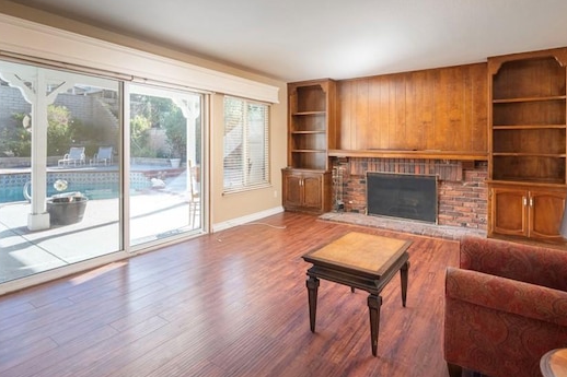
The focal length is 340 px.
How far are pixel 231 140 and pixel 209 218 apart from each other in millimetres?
1333

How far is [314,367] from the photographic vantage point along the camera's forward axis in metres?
1.97

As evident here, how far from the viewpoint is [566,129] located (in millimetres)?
4284

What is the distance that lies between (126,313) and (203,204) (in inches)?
99.2

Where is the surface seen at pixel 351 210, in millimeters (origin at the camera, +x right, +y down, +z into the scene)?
(1280, 415, 6378)

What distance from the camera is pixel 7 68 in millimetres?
3020

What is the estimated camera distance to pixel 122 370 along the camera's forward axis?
6.34ft

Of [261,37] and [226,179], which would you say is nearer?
[261,37]

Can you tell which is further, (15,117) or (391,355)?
(15,117)

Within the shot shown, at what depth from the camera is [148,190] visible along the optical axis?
4.36m

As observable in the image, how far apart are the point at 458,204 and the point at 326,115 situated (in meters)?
2.67

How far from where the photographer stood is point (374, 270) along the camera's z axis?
6.84ft

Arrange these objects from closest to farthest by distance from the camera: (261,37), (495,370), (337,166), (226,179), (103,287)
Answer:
(495,370) < (103,287) < (261,37) < (226,179) < (337,166)

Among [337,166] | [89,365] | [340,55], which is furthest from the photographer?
[337,166]

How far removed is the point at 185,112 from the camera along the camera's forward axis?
476 centimetres

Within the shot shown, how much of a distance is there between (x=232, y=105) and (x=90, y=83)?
7.42 feet

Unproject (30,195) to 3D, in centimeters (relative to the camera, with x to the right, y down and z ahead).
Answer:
(-239, 6, 324)

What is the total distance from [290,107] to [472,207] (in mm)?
3632

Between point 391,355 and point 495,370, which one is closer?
point 495,370

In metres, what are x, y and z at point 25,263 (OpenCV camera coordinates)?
(-2.44, 0.72, 3.22)

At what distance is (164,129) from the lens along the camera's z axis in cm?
447

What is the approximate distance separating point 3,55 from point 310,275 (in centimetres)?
312

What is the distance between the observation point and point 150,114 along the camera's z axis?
14.0ft
